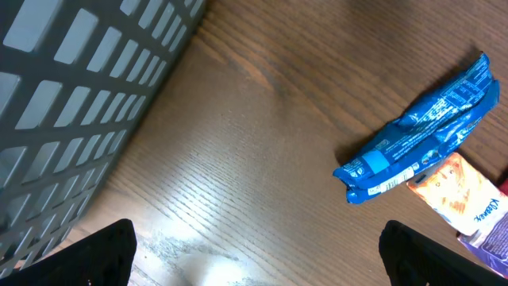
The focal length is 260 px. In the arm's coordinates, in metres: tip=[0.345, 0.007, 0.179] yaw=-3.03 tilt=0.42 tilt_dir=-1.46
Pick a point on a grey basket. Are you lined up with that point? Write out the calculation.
Grey basket: at (90, 50)
Going straight down, the gripper lands at: (255, 167)
Gap right in the picture ~ -0.085 m
Gap up in the picture ~ 0.080 m
Picture right, in the arm's axes = (cos(yaw), sin(yaw)) = (cos(-3.03), sin(-3.03)) = (-0.994, -0.111)
Picture up, in the arm's axes = (-sin(yaw), cos(yaw)) = (0.111, -0.994)
Move = gap right * picture right + gap up * picture up = -0.085 * (-0.994, -0.111) + 0.080 * (0.111, -0.994) = (0.093, -0.070) m
New position = tip + move = (0.345, 0.007) + (0.093, -0.070) = (0.438, -0.063) m
Length of the move = sqrt(0.093**2 + (-0.070)**2) = 0.116 m
Lined up (within 0.02 m)? 0.116 >= 0.02, so no
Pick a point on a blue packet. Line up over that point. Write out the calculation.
Blue packet: at (424, 135)
Going straight down, the gripper lands at: (255, 167)
Gap right in the picture ~ 0.169 m
Gap up in the picture ~ 0.036 m
Picture right, in the arm's axes = (cos(yaw), sin(yaw)) = (cos(-3.03), sin(-3.03)) = (-0.994, -0.111)
Picture up, in the arm's axes = (-sin(yaw), cos(yaw)) = (0.111, -0.994)
Move = gap right * picture right + gap up * picture up = 0.169 * (-0.994, -0.111) + 0.036 * (0.111, -0.994) = (-0.164, -0.055) m
New position = tip + move = (0.345, 0.007) + (-0.164, -0.055) = (0.181, -0.048) m
Length of the move = sqrt((-0.164)**2 + (-0.055)**2) = 0.173 m
Lined up before the move (within 0.02 m)? 0.173 >= 0.02, so no
